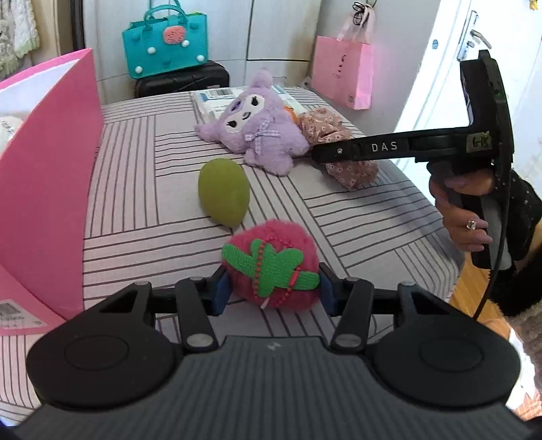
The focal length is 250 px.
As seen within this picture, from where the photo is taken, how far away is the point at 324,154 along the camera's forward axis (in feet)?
0.732

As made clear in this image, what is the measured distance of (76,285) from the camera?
0.408 feet

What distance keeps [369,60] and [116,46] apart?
952mm

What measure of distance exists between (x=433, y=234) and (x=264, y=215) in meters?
0.173

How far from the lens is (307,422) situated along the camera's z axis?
0.111 ft

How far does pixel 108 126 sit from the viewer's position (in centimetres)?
27.2

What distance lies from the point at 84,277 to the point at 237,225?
125mm

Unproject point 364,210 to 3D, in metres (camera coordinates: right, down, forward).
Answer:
(0.087, 0.002, 0.229)

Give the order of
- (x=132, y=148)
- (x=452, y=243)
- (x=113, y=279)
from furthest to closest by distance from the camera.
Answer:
(x=132, y=148) > (x=452, y=243) > (x=113, y=279)

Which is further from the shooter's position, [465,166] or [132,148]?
[132,148]

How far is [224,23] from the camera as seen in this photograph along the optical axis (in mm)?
826

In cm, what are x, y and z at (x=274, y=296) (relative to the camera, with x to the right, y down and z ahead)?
(0.1, 4.8, 13.3)

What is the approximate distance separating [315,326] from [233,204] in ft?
0.328

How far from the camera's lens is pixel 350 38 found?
0.790m

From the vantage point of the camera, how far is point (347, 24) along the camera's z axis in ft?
2.492

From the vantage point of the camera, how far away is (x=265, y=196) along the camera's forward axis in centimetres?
22.3

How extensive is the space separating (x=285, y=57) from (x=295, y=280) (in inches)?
47.76

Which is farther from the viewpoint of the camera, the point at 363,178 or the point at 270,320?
the point at 363,178

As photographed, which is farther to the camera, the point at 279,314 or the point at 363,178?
the point at 363,178

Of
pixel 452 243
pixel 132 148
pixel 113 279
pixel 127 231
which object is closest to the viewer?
pixel 113 279

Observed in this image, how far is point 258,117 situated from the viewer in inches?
9.14

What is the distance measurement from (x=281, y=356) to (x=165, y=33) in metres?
0.893

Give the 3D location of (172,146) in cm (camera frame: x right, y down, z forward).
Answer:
(-10.9, -6.8, 25.5)
